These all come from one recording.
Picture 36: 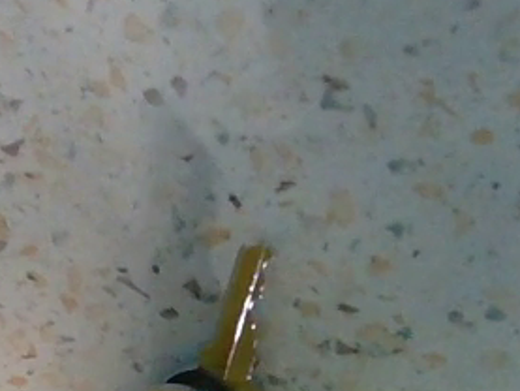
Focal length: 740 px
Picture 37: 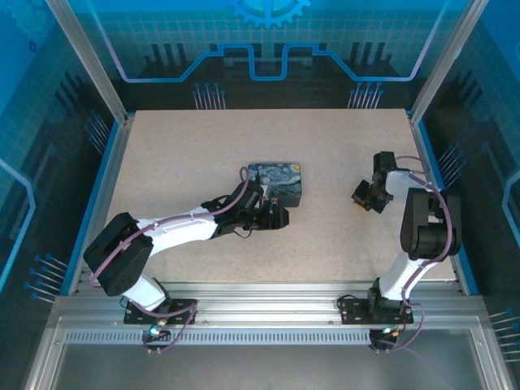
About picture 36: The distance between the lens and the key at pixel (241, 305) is 86 millimeters.
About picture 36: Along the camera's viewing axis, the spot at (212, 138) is 81 millimeters out.
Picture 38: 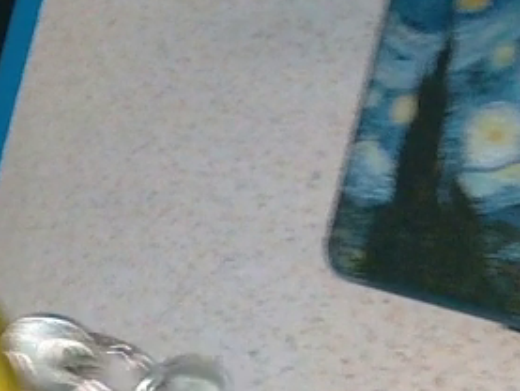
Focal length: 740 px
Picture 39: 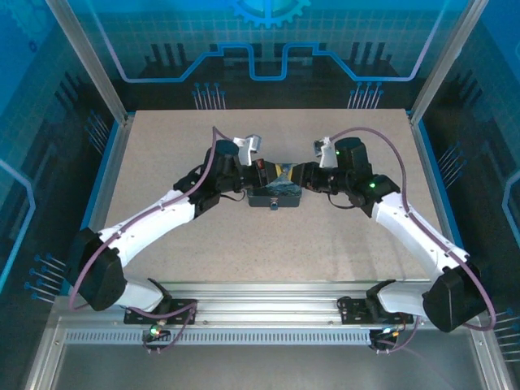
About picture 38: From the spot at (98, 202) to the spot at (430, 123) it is 334 millimeters.
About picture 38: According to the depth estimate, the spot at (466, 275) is 253 millimeters from the camera.
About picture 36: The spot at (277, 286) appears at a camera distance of 85 millimeters.
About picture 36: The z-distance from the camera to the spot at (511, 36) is 74 millimeters.
